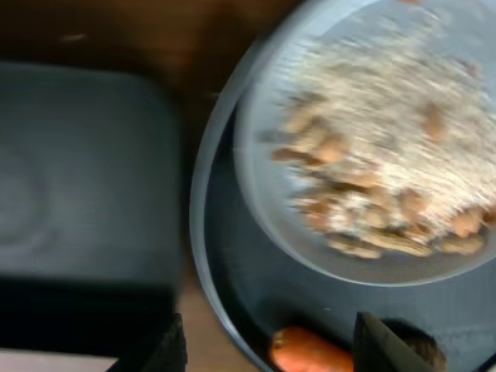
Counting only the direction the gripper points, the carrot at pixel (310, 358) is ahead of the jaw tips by 13.2 cm.
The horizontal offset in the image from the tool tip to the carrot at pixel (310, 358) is 2.6 cm to the right.
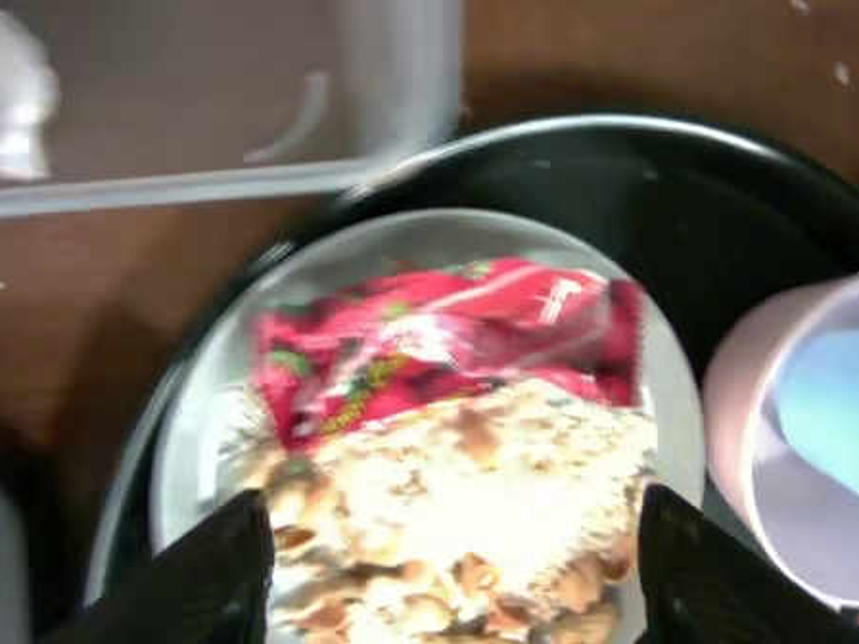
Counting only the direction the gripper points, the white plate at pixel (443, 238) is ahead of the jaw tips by 12.4 cm.
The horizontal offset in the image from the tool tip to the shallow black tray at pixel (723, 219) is 10.5 cm to the right.
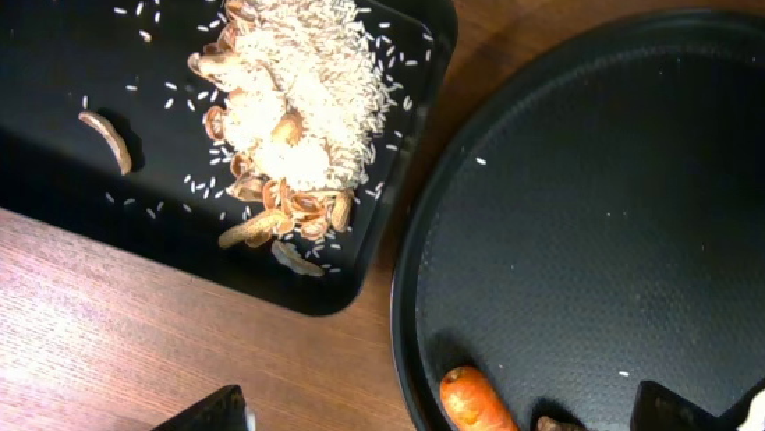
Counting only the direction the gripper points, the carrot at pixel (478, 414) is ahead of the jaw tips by 13.2 cm.
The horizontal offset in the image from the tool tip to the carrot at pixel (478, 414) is 2.1 cm to the right.
